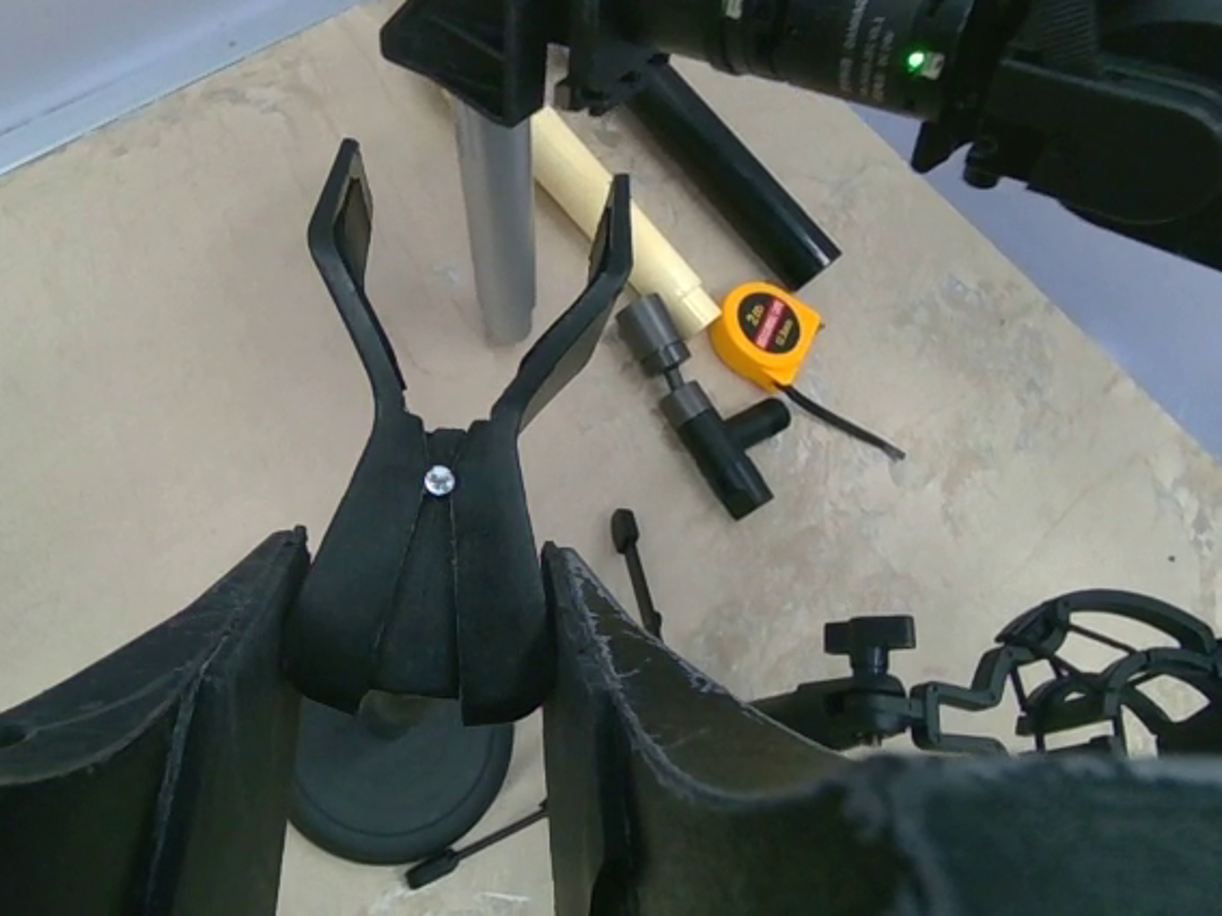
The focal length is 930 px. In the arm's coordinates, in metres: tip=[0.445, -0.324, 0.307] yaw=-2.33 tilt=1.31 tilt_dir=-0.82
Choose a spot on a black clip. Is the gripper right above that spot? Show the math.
Black clip: pixel (421, 613)
Going straight down, the gripper lands at: (427, 558)
Error right in the image: about -0.005 m
Error up in the image: about -0.015 m
Image right, in the arm's axes = (cos(yaw), sin(yaw)) = (cos(-2.33), sin(-2.33)) = (-0.688, -0.725)
Image up, in the arm's axes = (-sin(yaw), cos(yaw)) = (0.725, -0.688)
Move = error right * image right + error up * image up = -0.005 * (-0.688, -0.725) + (-0.015) * (0.725, -0.688) = (-0.007, 0.014) m
Goal = tip + move = (0.445, -0.324) + (-0.007, 0.014) = (0.438, -0.310) m
Length of the move = sqrt((-0.007)^2 + 0.014^2) = 0.016 m
Lined up (within 0.02 m)? 0.016 < 0.02, so yes
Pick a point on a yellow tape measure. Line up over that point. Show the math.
Yellow tape measure: pixel (764, 332)
Going straight down, the gripper lands at: (427, 558)
Error right in the image: about 0.239 m
Error up in the image: about 0.229 m
Image right, in the arm's axes = (cos(yaw), sin(yaw)) = (cos(-2.33), sin(-2.33)) = (-0.688, -0.725)
Image up, in the arm's axes = (-sin(yaw), cos(yaw)) = (0.725, -0.688)
Move = error right * image right + error up * image up = 0.239 * (-0.688, -0.725) + 0.229 * (0.725, -0.688) = (0.002, -0.331) m
Goal = tip + move = (0.445, -0.324) + (0.002, -0.331) = (0.447, -0.655) m
Length of the move = sqrt(0.002^2 + (-0.331)^2) = 0.331 m
Lined up to begin with (within 0.02 m)? 0.331 >= 0.02, so no
